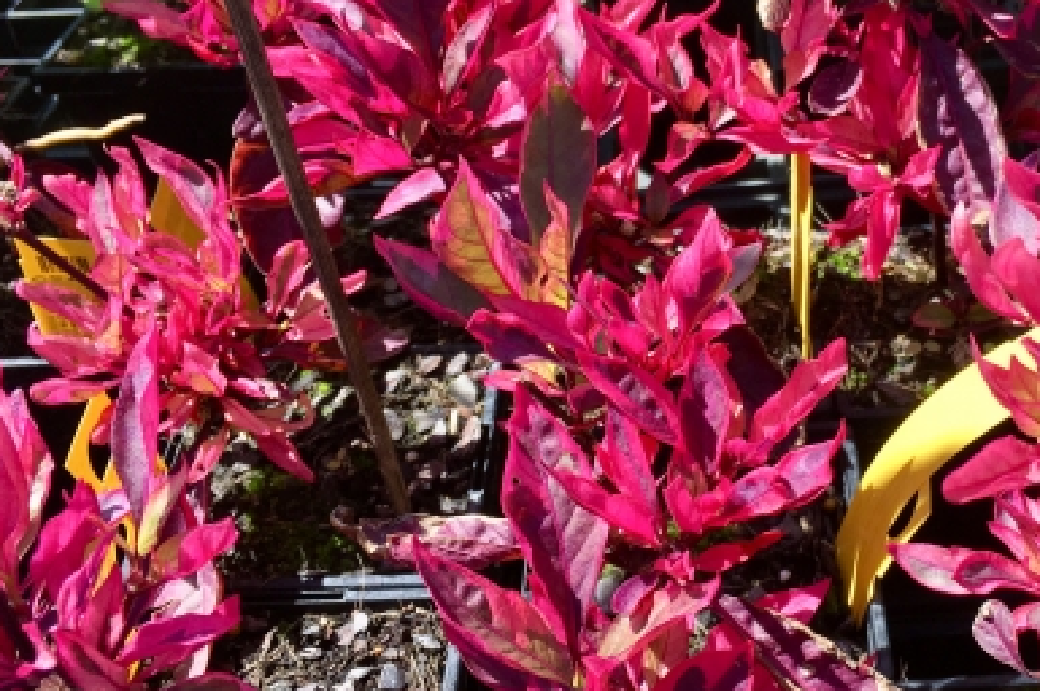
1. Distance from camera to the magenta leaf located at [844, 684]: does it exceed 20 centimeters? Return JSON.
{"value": true}
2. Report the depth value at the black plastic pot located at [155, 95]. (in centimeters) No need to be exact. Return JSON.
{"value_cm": 56}
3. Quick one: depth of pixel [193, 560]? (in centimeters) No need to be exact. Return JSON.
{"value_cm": 34}
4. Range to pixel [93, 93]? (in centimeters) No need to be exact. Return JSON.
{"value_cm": 56}
